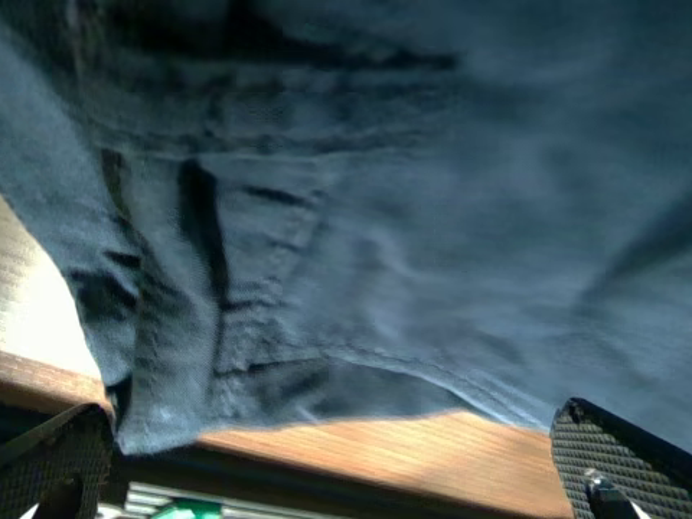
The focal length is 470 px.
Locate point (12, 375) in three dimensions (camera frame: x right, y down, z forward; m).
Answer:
(-0.110, 0.038, 0.149)

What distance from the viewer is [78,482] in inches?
3.30

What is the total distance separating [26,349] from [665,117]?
0.170m

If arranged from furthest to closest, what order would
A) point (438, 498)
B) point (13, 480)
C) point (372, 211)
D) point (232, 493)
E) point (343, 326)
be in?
point (438, 498) > point (232, 493) > point (343, 326) > point (372, 211) > point (13, 480)

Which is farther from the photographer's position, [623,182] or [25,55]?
[623,182]

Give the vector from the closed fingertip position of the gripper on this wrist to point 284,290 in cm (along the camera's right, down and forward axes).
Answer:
(-1.1, -2.7, 1.6)

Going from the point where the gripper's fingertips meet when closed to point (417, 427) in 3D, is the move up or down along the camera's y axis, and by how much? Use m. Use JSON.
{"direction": "down", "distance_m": 0.036}

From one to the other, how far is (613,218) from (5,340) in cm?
16.4

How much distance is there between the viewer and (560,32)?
2.84 inches

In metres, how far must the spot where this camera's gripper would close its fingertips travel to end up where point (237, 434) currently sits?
0.115

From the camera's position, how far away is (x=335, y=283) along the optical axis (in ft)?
0.366

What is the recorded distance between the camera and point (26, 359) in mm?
141

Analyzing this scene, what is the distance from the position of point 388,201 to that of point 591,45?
43 millimetres

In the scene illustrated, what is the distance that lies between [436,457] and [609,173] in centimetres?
17.6

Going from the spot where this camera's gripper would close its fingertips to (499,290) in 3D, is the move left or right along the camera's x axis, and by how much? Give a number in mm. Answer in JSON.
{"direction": "right", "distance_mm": 42}

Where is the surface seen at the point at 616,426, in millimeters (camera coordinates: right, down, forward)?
(47, 29, 83)

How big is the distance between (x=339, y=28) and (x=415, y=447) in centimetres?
19.3

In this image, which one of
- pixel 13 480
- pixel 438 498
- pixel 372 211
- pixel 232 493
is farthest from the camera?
pixel 438 498

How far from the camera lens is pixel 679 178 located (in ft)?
0.316

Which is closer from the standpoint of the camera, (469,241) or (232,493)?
(469,241)

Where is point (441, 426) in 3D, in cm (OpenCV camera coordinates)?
(4.0, 7.0, 19.6)

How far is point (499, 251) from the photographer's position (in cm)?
10.6

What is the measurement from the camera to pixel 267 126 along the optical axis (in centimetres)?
8.0

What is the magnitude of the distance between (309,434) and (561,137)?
0.512 ft

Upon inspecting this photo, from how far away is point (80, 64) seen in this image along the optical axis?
0.070 metres

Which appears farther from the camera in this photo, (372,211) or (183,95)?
(372,211)

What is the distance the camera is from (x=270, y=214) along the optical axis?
9.6 cm
